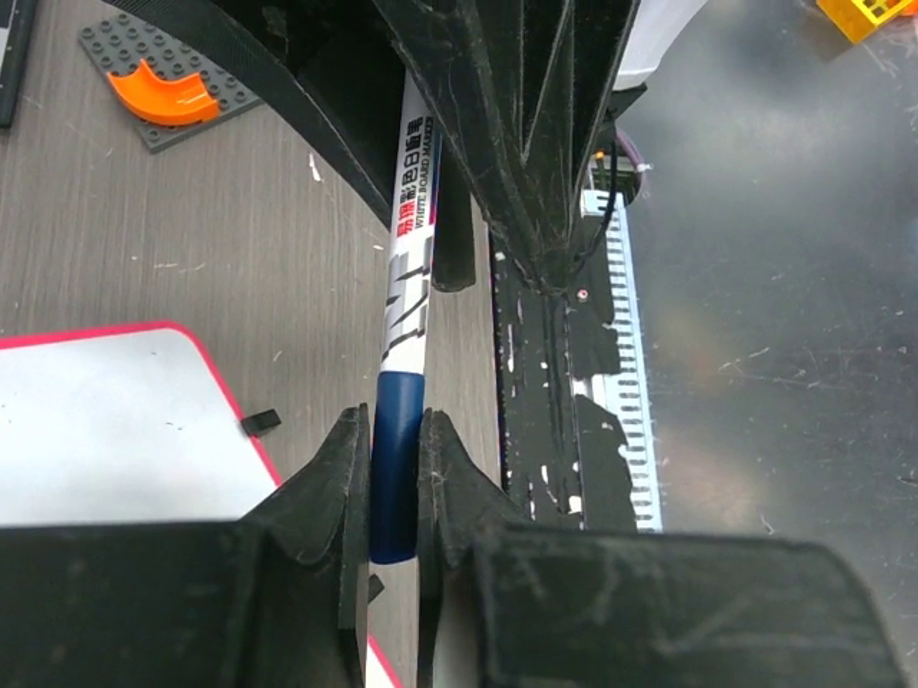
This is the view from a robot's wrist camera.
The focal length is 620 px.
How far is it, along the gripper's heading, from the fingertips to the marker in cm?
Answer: 3.6 centimetres
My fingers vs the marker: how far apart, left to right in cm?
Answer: right: 0.6 centimetres
